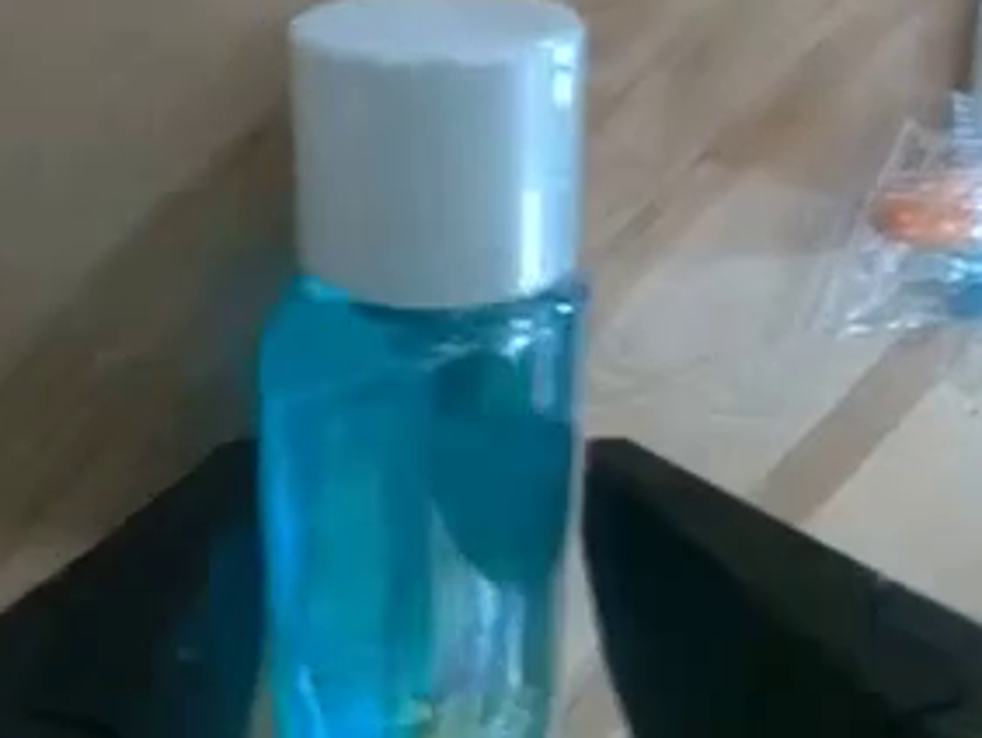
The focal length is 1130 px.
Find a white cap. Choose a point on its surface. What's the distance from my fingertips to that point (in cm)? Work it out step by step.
Where the fingertips would meet: at (432, 469), depth ≈ 11.0 cm
White cap: at (433, 67), depth ≈ 7.1 cm
Ahead = object depth − fingertip depth = 7.1 − 11.0 = -3.9 cm
Right of the fingertips ≈ -0.3 cm
Down from the fingertips ≈ -3.2 cm
Total distance = √(ahead² + right² + down²) = √((-3.9)² + (-0.3)² + (-3.2)²) = 5.1 cm
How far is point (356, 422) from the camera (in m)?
0.080
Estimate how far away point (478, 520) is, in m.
0.083
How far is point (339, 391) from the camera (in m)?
0.080
